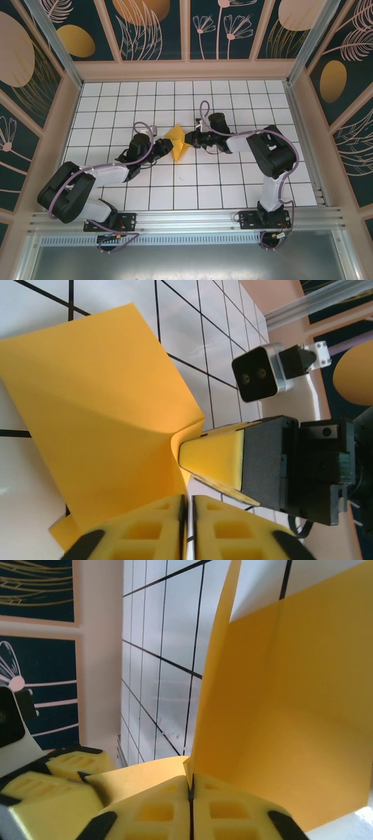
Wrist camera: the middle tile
(1) How deep is the paper seen at (99, 408) relative to the fingertips, in the gripper's pointing direction? (Unit: centimeters) Roughly is fine. Digits only.
Solution: 6
(2) If I want the fingers aimed exactly at the paper seen at (99, 408), how do I shift them without going forward? (Unit: centimeters) Roughly is fine. Digits only. Positive means right and up.
Solution: [-5, +2]
